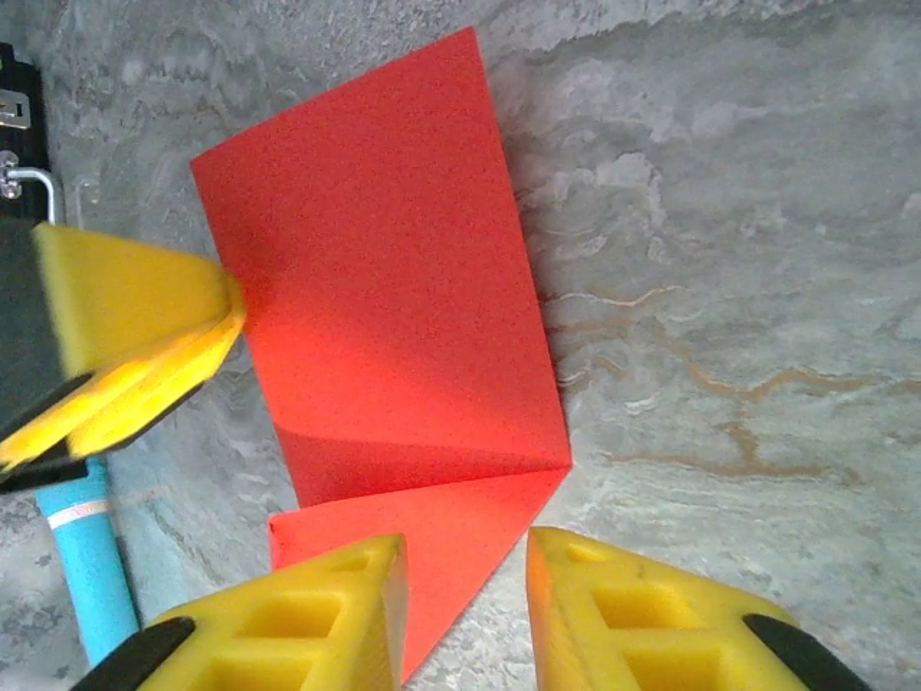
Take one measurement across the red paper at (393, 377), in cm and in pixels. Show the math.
Actual size ≈ 15.1 cm
Endpoints: (334, 90), (446, 628)
Apparent size = √((446 − 334)² + (628 − 90)²) = 550 px
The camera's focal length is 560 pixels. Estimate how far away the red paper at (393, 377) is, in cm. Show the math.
Distance = focal length × actual size ÷ apparent size = 560 × 15.1 ÷ 550 = 15.4 cm
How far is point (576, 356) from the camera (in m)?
0.129
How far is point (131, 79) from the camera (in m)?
0.314
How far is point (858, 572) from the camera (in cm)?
9.5
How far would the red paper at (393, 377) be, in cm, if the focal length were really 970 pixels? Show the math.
Distance = focal length × actual size ÷ apparent size = 970 × 15.1 ÷ 550 = 26.6 cm
